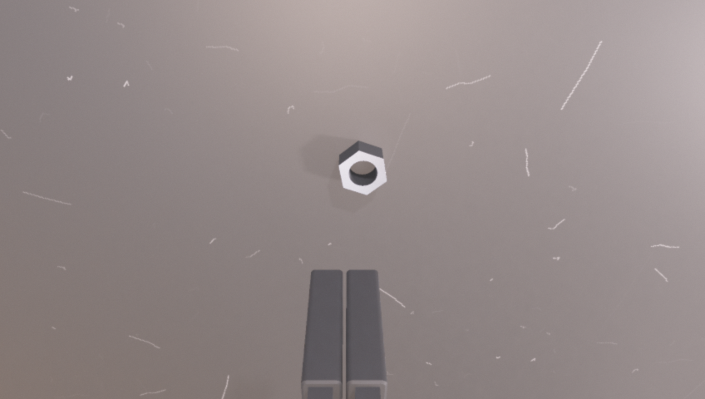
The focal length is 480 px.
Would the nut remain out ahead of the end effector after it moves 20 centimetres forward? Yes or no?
no
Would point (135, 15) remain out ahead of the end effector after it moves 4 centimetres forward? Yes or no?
yes
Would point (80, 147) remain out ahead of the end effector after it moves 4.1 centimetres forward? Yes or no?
yes
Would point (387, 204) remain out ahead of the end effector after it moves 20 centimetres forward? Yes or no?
no
